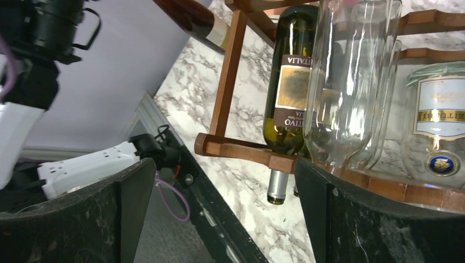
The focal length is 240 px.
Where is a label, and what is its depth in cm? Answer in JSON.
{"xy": [440, 121], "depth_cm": 31.0}
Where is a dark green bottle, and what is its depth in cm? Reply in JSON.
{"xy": [289, 79], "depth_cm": 32.9}
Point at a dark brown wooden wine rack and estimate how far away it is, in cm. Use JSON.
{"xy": [430, 21], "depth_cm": 28.0}
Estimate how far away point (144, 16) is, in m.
0.672
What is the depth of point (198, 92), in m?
0.704
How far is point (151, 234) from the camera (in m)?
0.745
